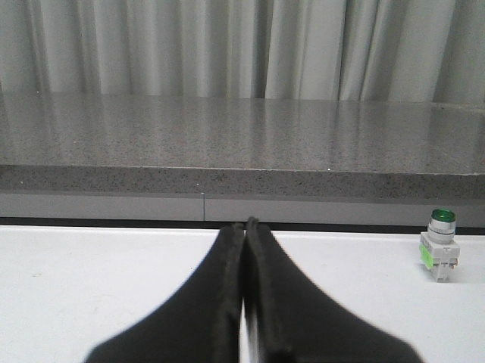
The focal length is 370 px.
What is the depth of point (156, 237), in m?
0.504
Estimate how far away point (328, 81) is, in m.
1.095
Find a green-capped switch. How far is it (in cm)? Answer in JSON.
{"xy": [439, 245], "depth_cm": 42.5}
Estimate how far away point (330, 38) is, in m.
1.067
